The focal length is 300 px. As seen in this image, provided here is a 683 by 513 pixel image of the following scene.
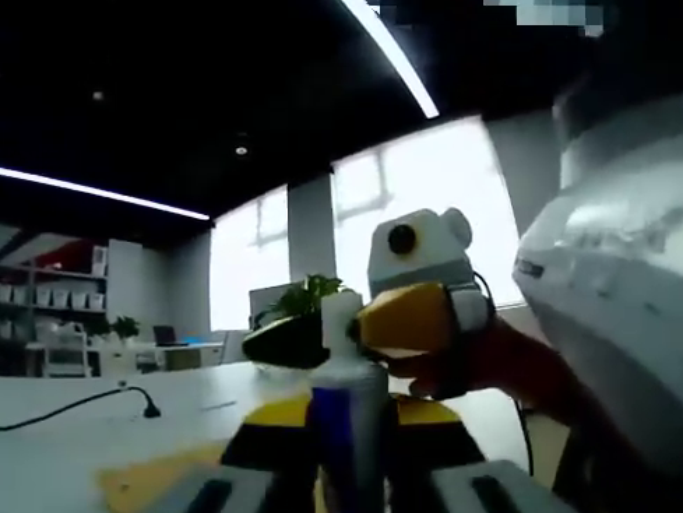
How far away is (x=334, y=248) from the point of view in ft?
10.844

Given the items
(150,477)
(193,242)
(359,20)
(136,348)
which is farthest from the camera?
(193,242)

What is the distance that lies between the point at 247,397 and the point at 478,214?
2552 millimetres

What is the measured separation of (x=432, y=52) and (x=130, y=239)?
5.561 m

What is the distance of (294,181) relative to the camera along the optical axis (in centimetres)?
386.0

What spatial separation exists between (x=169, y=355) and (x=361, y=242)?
2389mm

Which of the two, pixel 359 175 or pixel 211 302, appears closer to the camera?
pixel 359 175

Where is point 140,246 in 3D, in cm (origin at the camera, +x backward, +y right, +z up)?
(-467.4, -384.7, 24.1)

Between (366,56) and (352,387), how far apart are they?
9.850 ft

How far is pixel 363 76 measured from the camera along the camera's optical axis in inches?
101.80

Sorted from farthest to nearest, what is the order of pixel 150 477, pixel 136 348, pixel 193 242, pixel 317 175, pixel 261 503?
pixel 193 242 → pixel 317 175 → pixel 136 348 → pixel 150 477 → pixel 261 503

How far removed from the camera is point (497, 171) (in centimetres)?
246.6

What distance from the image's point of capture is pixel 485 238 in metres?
2.473

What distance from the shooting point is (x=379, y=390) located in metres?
0.088

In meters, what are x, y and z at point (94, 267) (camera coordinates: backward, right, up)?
(-3.744, -4.274, -0.119)

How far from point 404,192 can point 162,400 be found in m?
2.886

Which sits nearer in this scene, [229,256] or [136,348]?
[136,348]

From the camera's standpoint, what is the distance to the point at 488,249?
8.008 feet

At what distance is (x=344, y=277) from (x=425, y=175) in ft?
4.630

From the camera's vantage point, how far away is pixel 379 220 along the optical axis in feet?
10.245

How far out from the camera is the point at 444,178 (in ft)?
9.135

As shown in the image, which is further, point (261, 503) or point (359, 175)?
point (359, 175)

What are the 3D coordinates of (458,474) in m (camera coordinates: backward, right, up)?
(-0.052, 0.029, -0.052)
